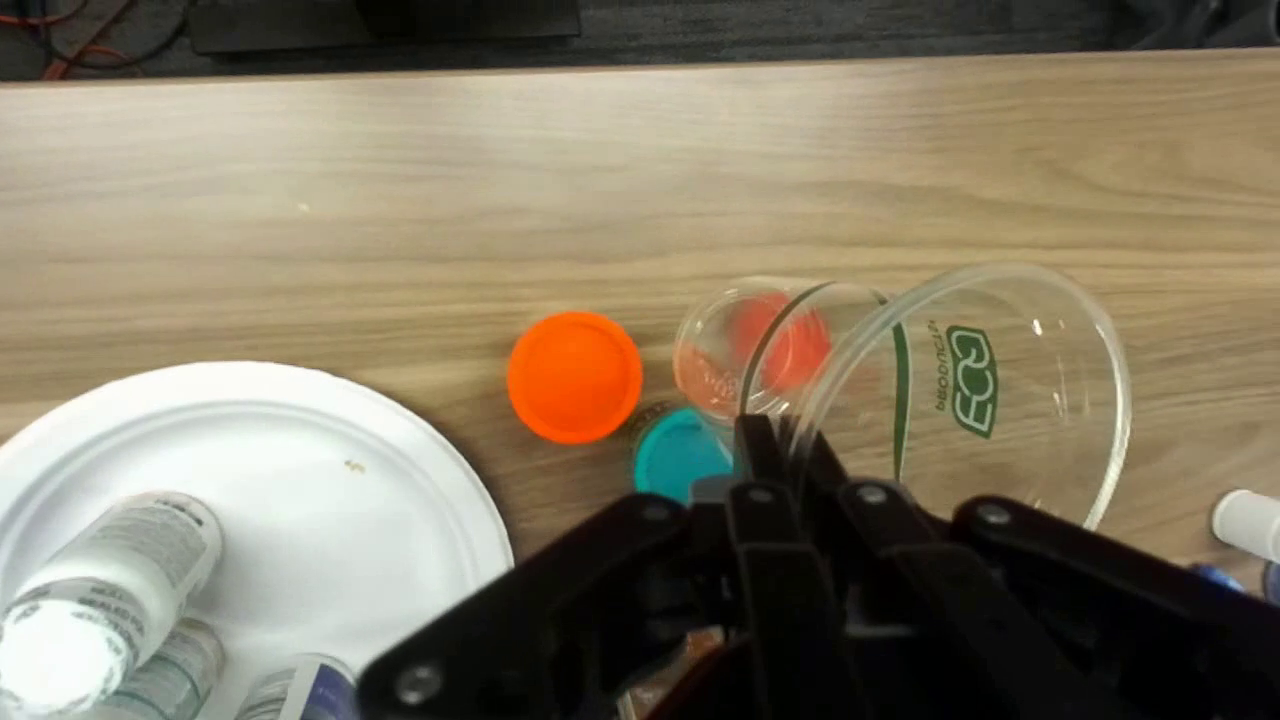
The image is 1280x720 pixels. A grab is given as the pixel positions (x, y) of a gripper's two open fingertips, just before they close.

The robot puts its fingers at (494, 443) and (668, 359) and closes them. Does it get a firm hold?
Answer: Yes

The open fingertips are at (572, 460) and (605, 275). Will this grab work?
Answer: Yes

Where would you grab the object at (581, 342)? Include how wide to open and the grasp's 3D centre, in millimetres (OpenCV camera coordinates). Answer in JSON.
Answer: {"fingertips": [[497, 421], [634, 311]], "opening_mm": 73, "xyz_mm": [-32, 1, 307]}

